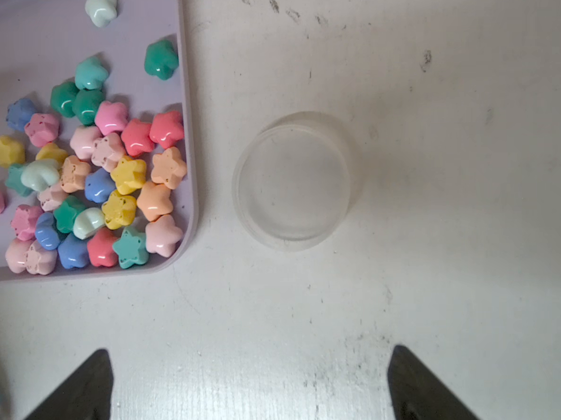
Q1. If a plan requires the candies to be left of the gripper in the camera view, is that requirement met?
A1. yes

Q2. If the image were rotated by two quarter turns, would the candies sit on the left or right?
A2. right

